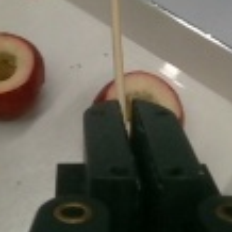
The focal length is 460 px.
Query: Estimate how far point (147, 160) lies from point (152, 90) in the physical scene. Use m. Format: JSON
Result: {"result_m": 0.074}
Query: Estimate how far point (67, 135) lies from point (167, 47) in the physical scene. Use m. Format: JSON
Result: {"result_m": 0.053}
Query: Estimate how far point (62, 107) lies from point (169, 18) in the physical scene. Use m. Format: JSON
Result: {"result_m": 0.052}
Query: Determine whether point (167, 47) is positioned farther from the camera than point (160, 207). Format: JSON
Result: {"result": true}
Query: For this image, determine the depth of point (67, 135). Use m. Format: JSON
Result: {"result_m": 0.164}
